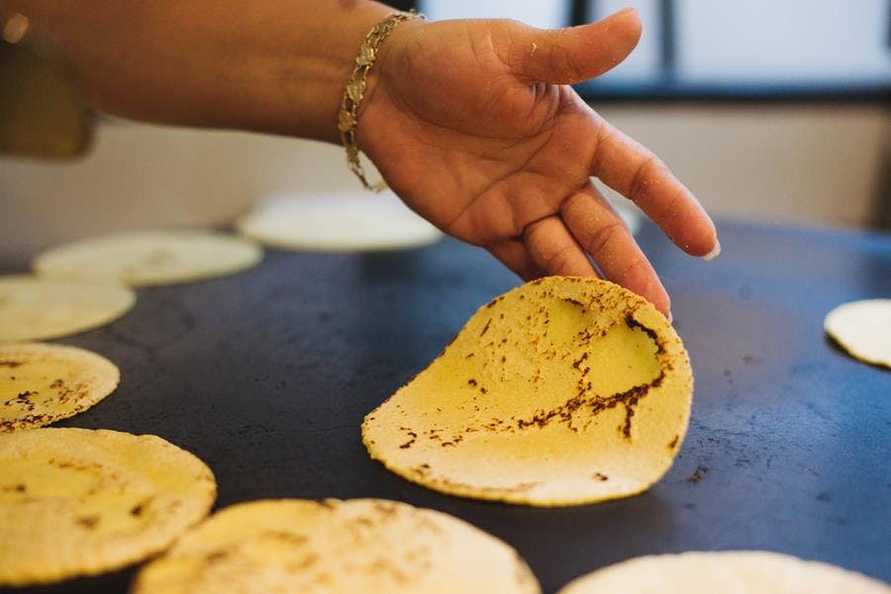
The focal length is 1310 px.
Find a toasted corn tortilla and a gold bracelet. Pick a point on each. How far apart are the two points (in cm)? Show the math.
Toasted corn tortilla: at (544, 399), depth ≈ 50.7 cm
Gold bracelet: at (359, 92), depth ≈ 59.4 cm
Offset in the image plane ≈ 15.3 cm
Depth offset = 59.4 - 50.7 = 8.7 cm
Straight-line distance = sqrt(offset in the image plane^2 + depth offset^2) = sqrt(15.3^2 + 8.7^2) = 17.6 cm
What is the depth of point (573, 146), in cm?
56.4
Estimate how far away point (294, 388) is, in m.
0.54
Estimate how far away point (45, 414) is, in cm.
51.4
